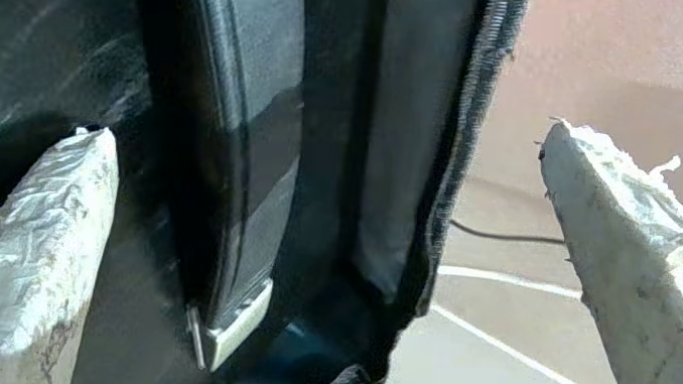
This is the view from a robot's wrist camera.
The straight-line distance between the surface at x=642, y=122 and the surface at x=678, y=114 is 0.022 metres.
Of the surface at x=642, y=122 and the surface at x=506, y=171, the lower depth value goes to the surface at x=642, y=122.
Between the surface at x=119, y=58 and the surface at x=678, y=114, the greater distance from the camera belongs to the surface at x=678, y=114.
